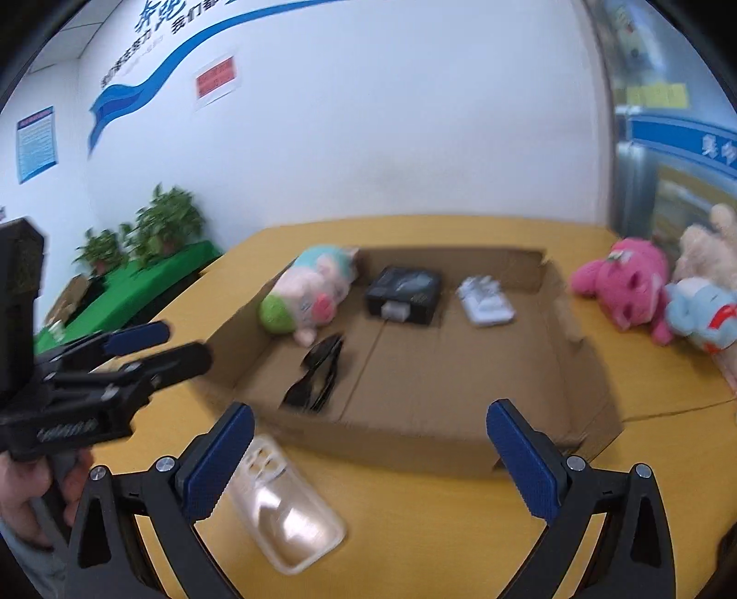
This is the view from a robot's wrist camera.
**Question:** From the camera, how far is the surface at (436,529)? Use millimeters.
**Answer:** 197

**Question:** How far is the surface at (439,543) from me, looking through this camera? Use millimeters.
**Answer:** 185

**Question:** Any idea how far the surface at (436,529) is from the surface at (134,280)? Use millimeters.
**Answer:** 1515

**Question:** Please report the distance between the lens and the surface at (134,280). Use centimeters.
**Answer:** 102.6

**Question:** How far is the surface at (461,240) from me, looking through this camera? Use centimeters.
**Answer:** 71.6

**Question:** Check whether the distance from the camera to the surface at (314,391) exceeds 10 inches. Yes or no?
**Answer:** yes

